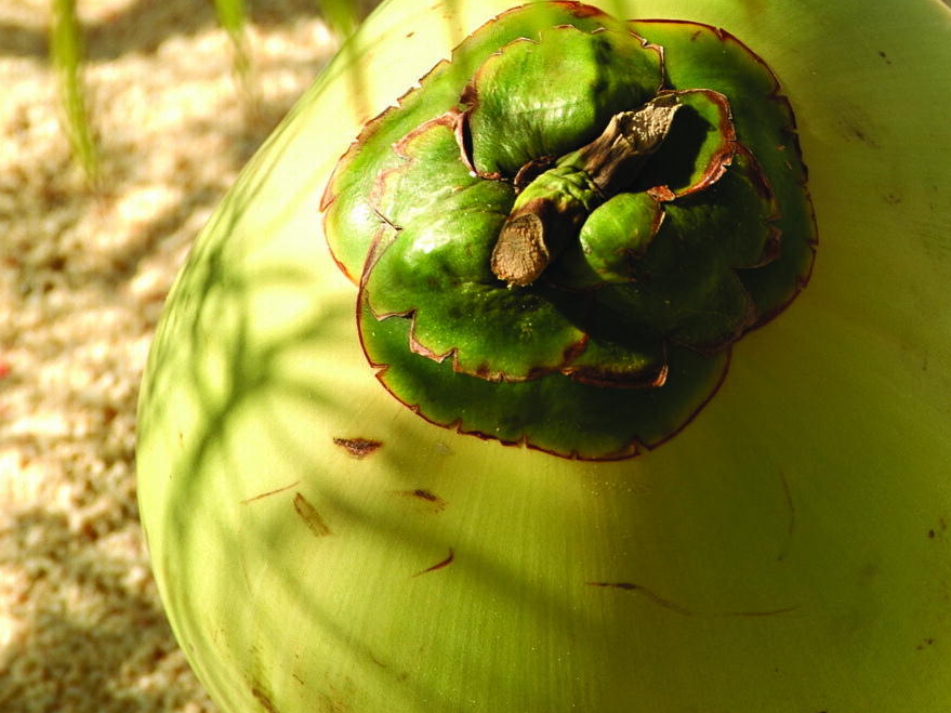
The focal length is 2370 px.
> Along the viewing direction, how far away is the coconut stem located at x=576, y=189? Reply in plain English.
389 millimetres from the camera.
> check: width of the coconut calyx located at x=572, y=226 < 50 millimetres? True or false?
False.
> What does the coconut stem located at x=576, y=189 measure across? Reply in plain English.
The coconut stem located at x=576, y=189: about 10 millimetres.
> The coconut calyx located at x=572, y=226 — depth? Reply in plain English.
Depth: 387 millimetres.
